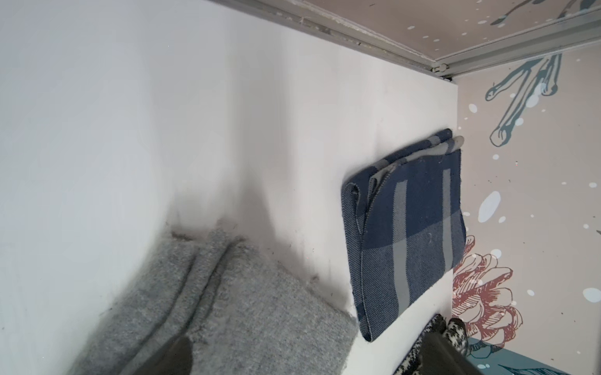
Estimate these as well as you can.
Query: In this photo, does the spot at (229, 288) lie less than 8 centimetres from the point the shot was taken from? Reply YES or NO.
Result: NO
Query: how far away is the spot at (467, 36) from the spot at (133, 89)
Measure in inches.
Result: approx 19.6 inches
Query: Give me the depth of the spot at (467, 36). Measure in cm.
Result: Its depth is about 43.7 centimetres.
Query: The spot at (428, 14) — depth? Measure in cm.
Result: Estimated at 36.9 centimetres.
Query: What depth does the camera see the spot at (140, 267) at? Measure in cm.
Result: 18.9 centimetres.
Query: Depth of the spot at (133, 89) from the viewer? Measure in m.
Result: Its depth is about 0.183 metres.
